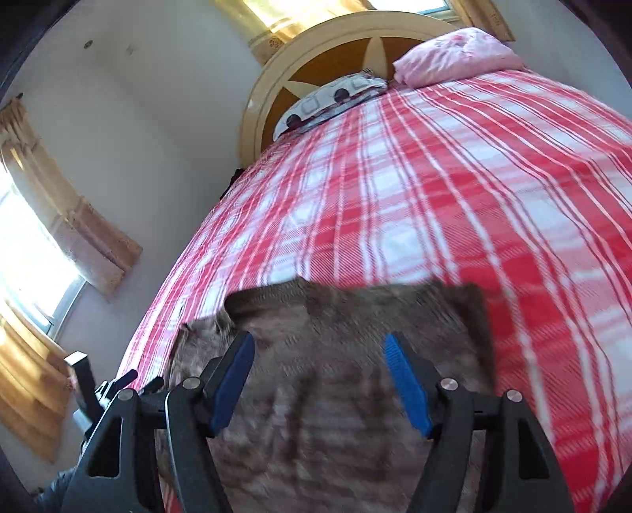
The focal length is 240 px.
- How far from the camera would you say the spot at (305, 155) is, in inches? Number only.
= 28.4
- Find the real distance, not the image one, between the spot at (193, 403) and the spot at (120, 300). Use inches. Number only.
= 63.2
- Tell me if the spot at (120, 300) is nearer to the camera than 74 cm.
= no
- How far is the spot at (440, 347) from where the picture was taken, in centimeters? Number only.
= 14.3
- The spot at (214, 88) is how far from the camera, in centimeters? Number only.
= 126.7
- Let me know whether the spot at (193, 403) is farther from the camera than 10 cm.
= no
